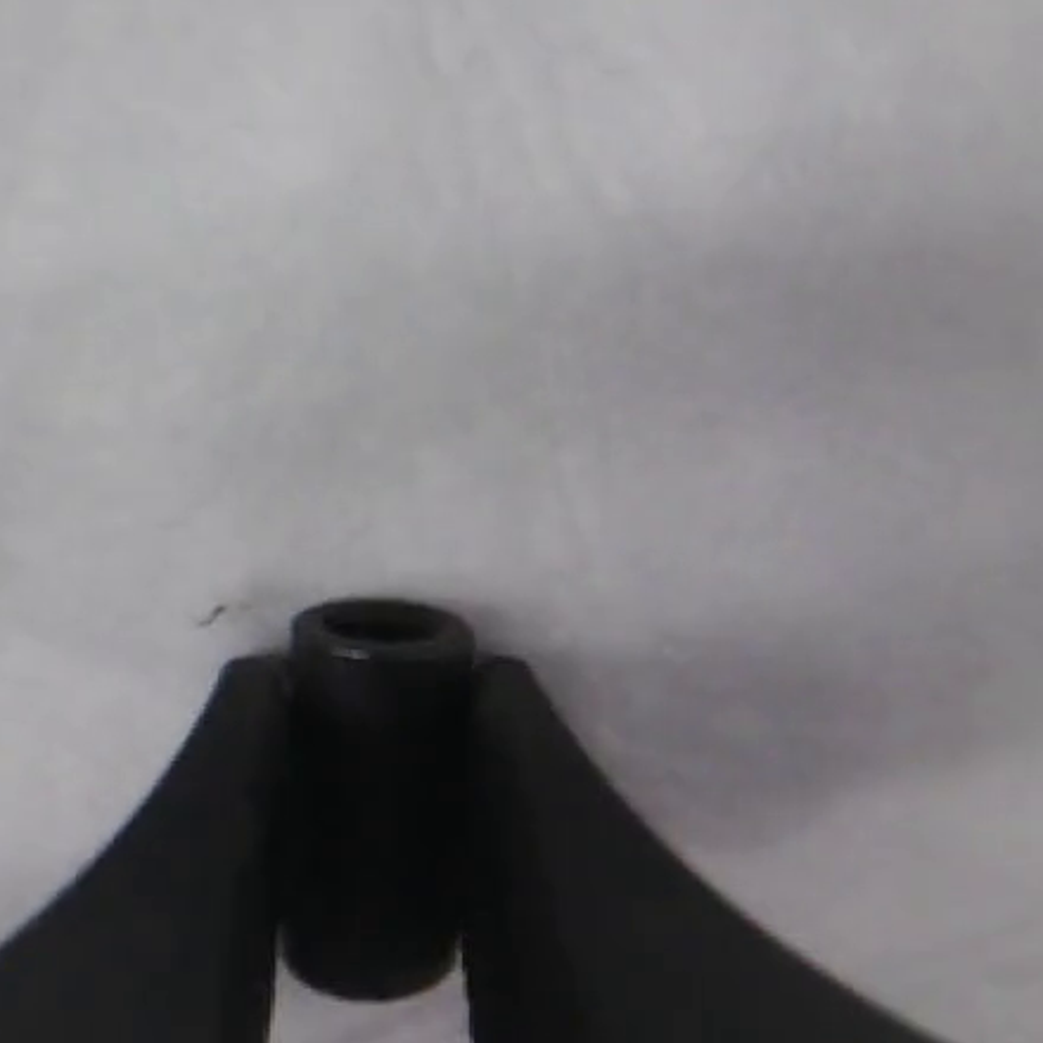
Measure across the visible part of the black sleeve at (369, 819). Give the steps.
True size: about 3.8 cm
Endpoints: (355, 999), (387, 600)
Apparent size = sqrt((387 - 355)^2 + (999 - 600)^2) = 400 px
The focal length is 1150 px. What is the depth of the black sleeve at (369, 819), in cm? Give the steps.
Distance from the camera = focal length * true size / apparent size = 1150 * 3.8 / 400 = 10.9 cm
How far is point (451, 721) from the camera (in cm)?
10.8
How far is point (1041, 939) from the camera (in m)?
0.13
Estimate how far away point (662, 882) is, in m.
0.08
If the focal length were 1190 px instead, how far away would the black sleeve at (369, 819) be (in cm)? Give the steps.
Distance from the camera = focal length * true size / apparent size = 1190 * 3.8 / 400 = 11.3 cm
